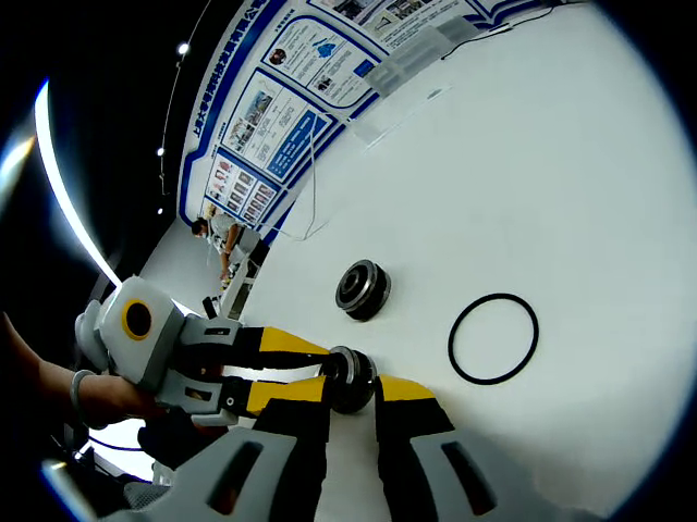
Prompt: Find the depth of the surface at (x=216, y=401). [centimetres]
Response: roughly 10.6 centimetres

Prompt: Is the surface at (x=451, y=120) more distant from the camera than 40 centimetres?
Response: no

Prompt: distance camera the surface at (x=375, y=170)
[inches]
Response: roughly 13.2 inches

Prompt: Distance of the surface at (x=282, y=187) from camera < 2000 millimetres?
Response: no

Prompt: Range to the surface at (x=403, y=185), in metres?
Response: roughly 0.232 metres

